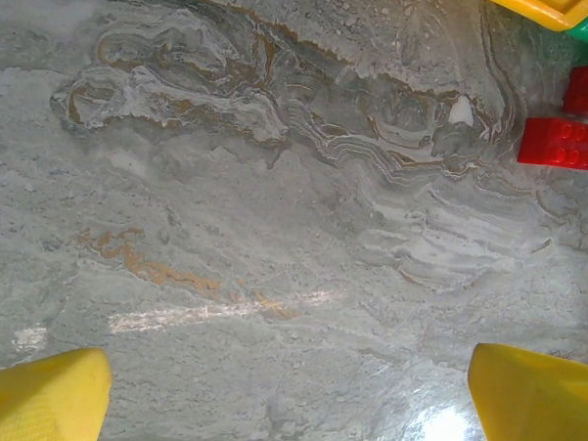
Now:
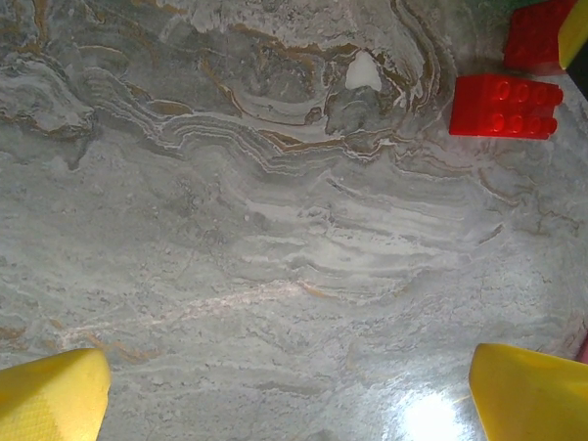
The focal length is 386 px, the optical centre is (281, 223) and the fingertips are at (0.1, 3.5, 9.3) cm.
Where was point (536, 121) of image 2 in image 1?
out of view
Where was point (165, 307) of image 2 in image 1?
[309, 278]
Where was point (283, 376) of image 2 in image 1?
[377, 345]
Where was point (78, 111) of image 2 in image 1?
[279, 129]
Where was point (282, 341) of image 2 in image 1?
[381, 316]
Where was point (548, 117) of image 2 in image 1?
out of view
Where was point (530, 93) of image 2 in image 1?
[587, 134]
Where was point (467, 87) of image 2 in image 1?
[535, 126]
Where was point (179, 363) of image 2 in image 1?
[310, 323]
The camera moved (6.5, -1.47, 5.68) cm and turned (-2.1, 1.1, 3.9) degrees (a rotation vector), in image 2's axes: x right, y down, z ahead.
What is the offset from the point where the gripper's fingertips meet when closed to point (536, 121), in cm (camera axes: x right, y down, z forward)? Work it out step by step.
Same point in image 1: out of view, so can't triangulate
Depth by eye ≈ 21.4 cm
Right of the camera ≈ 14.4 cm
Down from the camera ≈ -5.7 cm
Offset = (right, down, depth) − fingertips = (14.4, -5.7, 21.4) − (0.1, 3.5, 9.3) = (14.3, -9.2, 12.1) cm
Between the fingers? no
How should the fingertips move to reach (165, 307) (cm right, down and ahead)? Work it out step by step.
Same point in image 1: (309, 278)
Lens distortion: small
With the camera's turn undone = (309, 278) rotated by (2.1, -1.1, -3.9) degrees = (305, 262)
Parallax in x = 305 − 165 = 140 px
Pixels from centre = 305 − 281 = 24 px
Depth = (focal length × move right − pixels from centre × move ahead) ÷ parallax = (386 × 6.5 − 24 × 5.68) ÷ 140 = (2509 − 136.32) ÷ 140 = 2372.68 ÷ 140 = 16.9 cm
Right of the camera = (x − centre x) × depth ÷ focal length = (165 − 281) × 16.9 ÷ 386 = -5.1 cm
Down from the camera = (y − centre y) × depth ÷ focal length = (307 − 223) × 16.9 ÷ 386 = 3.7 cm
Offset = (right, down, depth) − fingertips = (-5.1, 3.7, 16.9) − (0.1, 3.5, 9.3) = (-5.2, 0.2, 7.6) cm
Between the fingers? no
